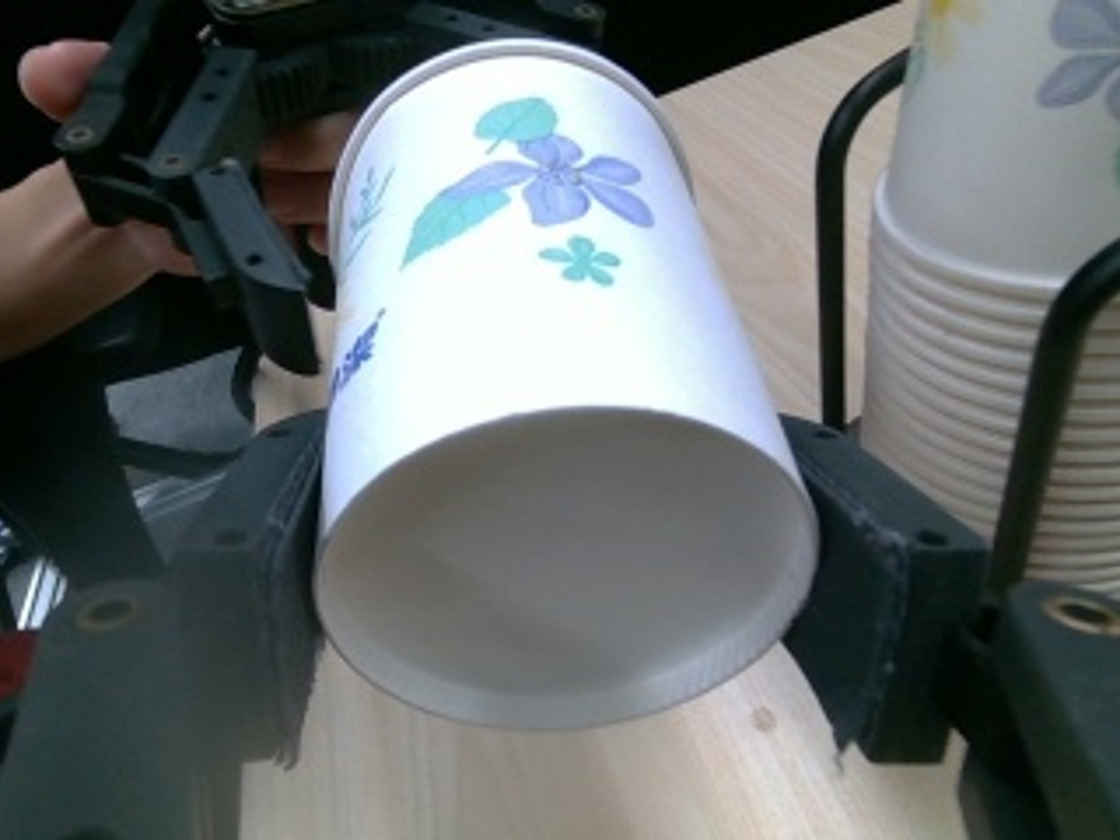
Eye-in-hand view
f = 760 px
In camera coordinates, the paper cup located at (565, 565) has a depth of 7 cm.
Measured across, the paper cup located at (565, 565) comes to 4 cm.
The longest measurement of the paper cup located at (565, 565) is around 9 cm.
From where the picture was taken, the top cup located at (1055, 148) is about 12 cm away.
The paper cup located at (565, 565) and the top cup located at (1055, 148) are 11 cm apart.
